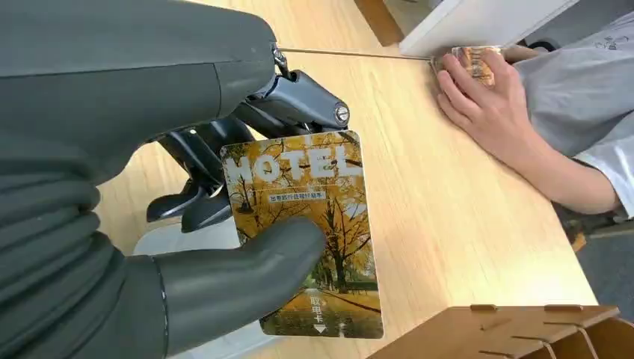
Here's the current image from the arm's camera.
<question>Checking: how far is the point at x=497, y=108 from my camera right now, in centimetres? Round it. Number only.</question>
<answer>38</answer>
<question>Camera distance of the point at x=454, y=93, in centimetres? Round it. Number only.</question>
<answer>39</answer>
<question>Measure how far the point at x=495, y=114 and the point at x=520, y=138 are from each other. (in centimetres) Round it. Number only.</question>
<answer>5</answer>
